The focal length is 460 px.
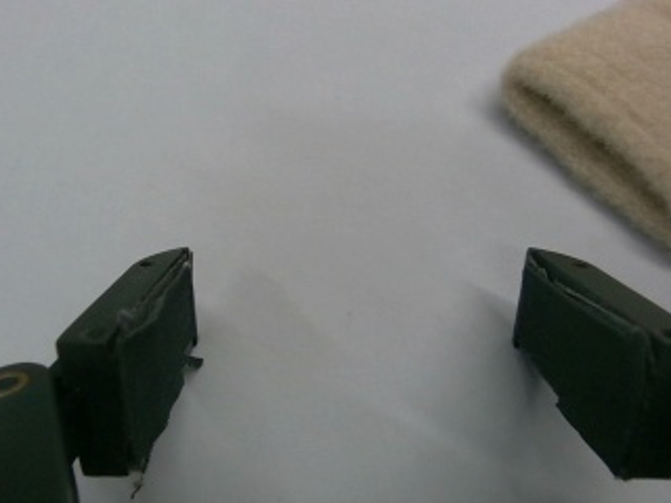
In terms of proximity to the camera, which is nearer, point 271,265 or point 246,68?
point 271,265

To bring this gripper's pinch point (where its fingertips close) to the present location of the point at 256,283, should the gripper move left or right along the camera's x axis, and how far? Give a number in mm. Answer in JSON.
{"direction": "left", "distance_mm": 25}

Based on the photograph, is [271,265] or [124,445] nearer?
[124,445]

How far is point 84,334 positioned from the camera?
0.061 m

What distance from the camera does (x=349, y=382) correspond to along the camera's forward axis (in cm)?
10.6

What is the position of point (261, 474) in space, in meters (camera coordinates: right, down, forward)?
(-0.016, 0.047, 0.096)

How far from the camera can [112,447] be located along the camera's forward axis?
0.065 metres

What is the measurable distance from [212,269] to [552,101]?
0.338ft

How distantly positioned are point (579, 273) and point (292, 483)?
0.070m

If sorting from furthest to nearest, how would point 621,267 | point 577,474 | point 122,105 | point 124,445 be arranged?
point 122,105 > point 621,267 > point 577,474 > point 124,445

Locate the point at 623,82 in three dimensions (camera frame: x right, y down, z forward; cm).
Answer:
(7.7, -4.5, 12.4)

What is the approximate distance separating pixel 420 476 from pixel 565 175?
0.094 meters

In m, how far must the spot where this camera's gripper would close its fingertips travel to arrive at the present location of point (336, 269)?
0.008

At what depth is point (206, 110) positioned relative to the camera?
0.143m

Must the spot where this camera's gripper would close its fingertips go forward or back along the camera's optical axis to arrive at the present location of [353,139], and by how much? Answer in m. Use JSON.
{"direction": "forward", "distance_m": 0.027}

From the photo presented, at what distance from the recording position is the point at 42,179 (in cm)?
12.8

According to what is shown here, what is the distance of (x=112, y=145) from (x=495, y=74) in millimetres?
127

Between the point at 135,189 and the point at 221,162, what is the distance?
0.084 ft

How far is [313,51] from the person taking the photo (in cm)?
15.8

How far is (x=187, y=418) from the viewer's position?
0.328 ft

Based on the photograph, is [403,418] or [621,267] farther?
[621,267]

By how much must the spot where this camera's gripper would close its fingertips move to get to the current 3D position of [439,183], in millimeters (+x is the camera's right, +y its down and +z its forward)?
(25, -26, 20)

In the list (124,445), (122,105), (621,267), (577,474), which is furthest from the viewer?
(122,105)

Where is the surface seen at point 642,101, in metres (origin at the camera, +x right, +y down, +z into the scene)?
(0.080, -0.039, 0.121)

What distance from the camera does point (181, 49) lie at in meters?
0.156

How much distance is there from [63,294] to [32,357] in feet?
0.054

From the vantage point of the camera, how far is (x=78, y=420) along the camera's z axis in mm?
63
